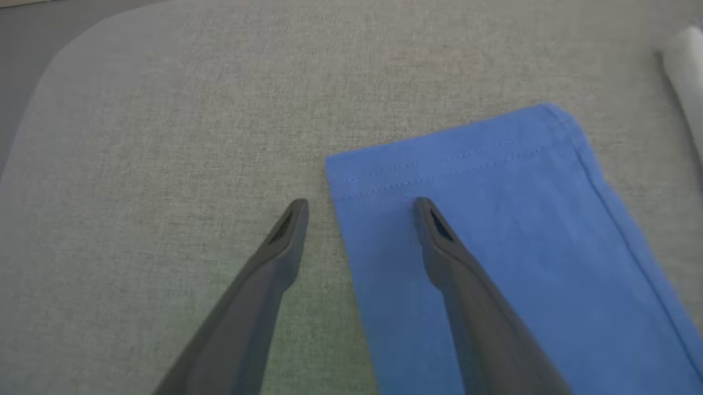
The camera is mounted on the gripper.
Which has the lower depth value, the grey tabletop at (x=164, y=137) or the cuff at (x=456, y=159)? the cuff
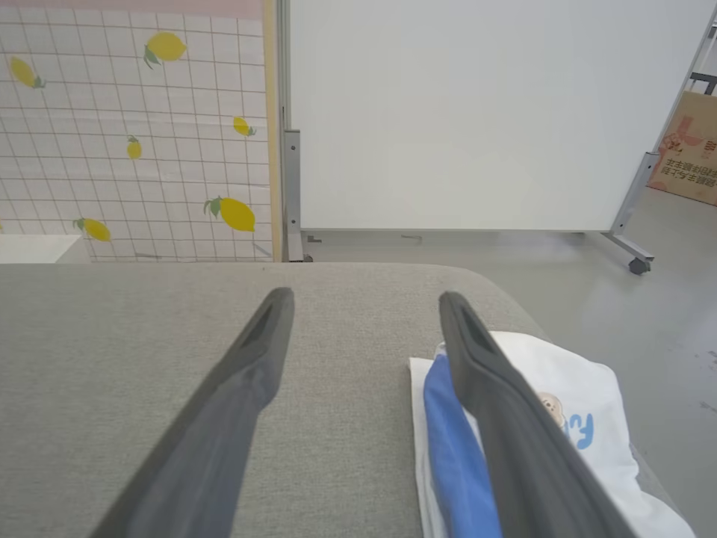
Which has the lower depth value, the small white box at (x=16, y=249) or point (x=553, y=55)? the small white box at (x=16, y=249)
